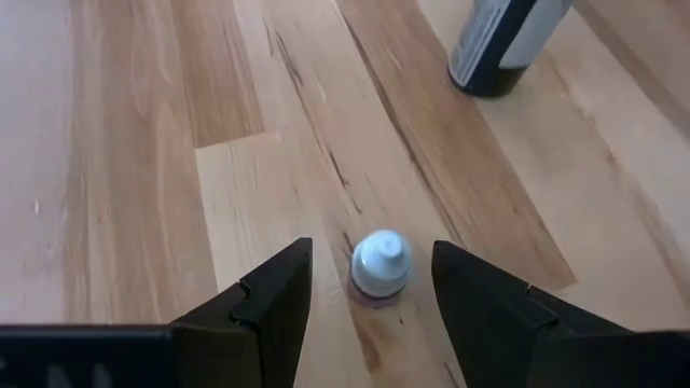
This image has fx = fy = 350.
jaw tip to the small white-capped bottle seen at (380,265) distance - 2.3 cm
